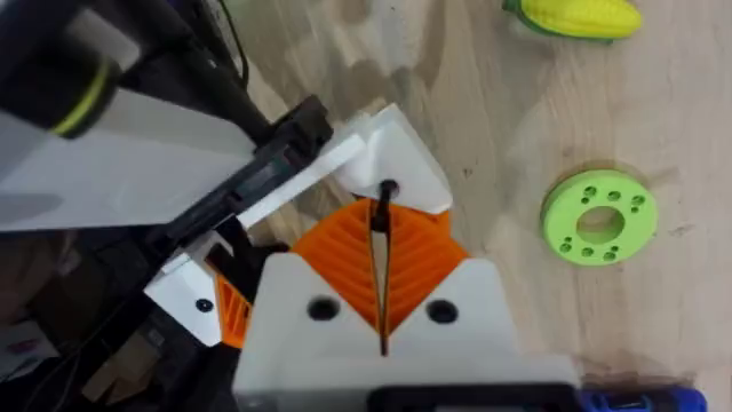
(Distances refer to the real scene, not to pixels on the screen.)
What distance separates the spot at pixel x=21, y=85 from the spot at pixel x=536, y=66?
Answer:
32.7 centimetres
If I'm looking through this camera, how far away is the spot at pixel x=42, y=382?
Answer:
103.4 centimetres
Order the spot at pixel x=324, y=395 and the spot at pixel x=21, y=85 by distance to the camera: which is closest?
Answer:
the spot at pixel x=21, y=85
what depth is the spot at pixel x=498, y=362 at
Answer:
9.9 centimetres
The spot at pixel x=633, y=152 from the spot at pixel x=33, y=394, distance?
Answer:
134.0 centimetres
Guess how far the spot at pixel x=536, y=66 is from the lens.
Answer:
32.6 centimetres
